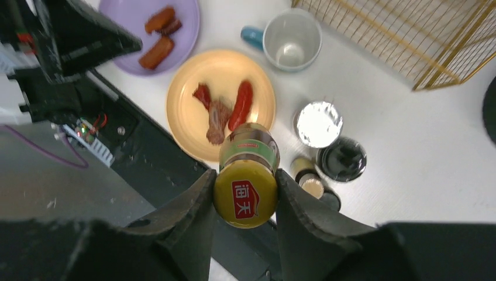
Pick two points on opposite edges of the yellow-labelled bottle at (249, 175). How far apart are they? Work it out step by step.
Real size ≈ 2.6 cm
Edge pixels: (219, 174), (274, 177)
Size in pixels = √((274 - 219)² + (177 - 174)²) = 55 px
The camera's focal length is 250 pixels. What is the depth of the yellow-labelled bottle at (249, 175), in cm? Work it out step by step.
Distance from the camera = focal length · real size / size in pixels = 250 · 2.6 / 55 = 11.8 cm
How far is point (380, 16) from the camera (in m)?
0.422
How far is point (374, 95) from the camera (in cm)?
43.6
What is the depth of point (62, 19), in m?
0.175
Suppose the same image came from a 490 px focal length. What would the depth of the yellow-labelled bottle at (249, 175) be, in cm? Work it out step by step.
Distance from the camera = focal length · real size / size in pixels = 490 · 2.6 / 55 = 23.2 cm
